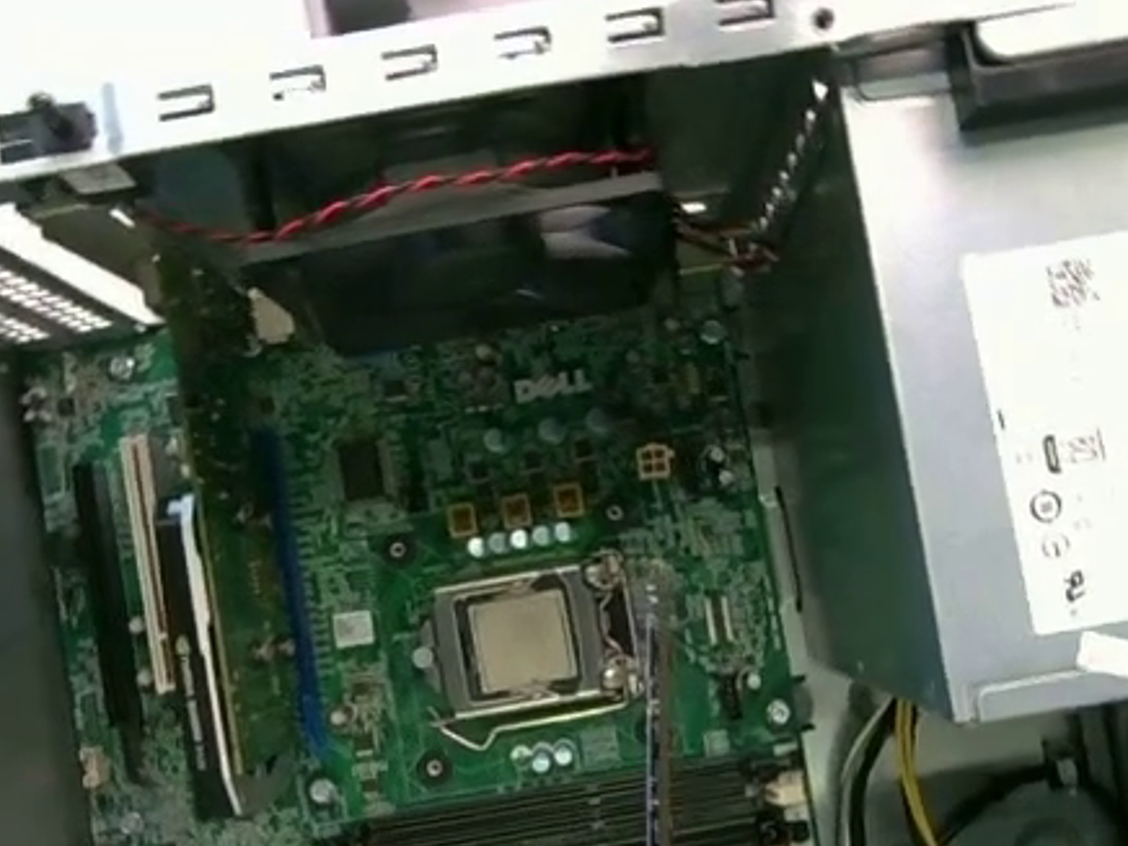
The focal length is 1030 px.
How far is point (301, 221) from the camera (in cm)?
20.6
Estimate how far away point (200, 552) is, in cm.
27.9
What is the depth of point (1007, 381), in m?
0.21
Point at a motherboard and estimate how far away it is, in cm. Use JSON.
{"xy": [368, 593], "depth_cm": 35.0}
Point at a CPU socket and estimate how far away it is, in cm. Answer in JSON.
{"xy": [529, 642], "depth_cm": 34.3}
